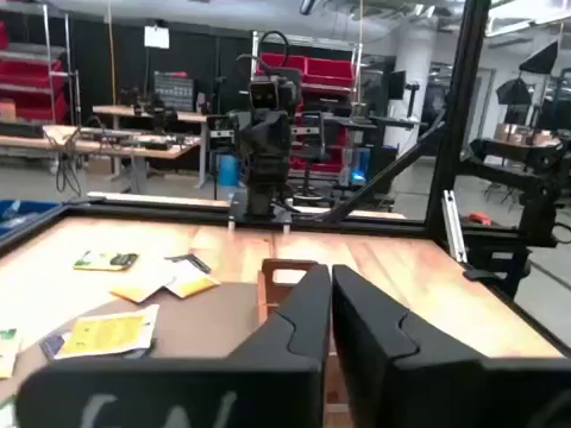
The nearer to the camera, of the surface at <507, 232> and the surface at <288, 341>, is the surface at <288, 341>.
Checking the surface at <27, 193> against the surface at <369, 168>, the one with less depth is the surface at <27, 193>.
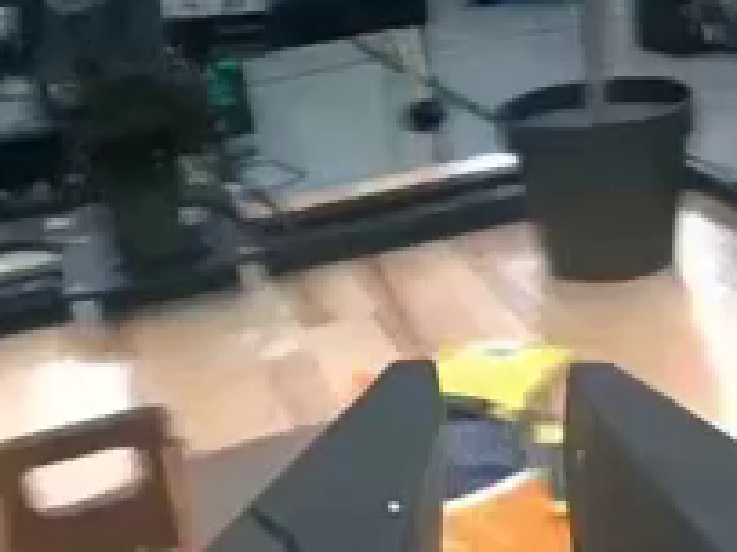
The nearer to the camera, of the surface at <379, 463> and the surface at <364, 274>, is the surface at <379, 463>.
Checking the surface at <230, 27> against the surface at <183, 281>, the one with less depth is the surface at <230, 27>.
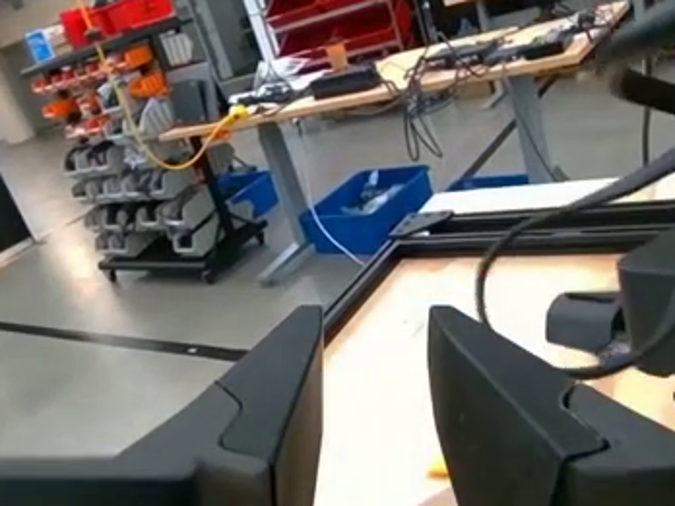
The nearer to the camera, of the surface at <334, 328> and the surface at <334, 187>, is the surface at <334, 328>.
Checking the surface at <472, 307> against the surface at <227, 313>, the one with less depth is the surface at <472, 307>.
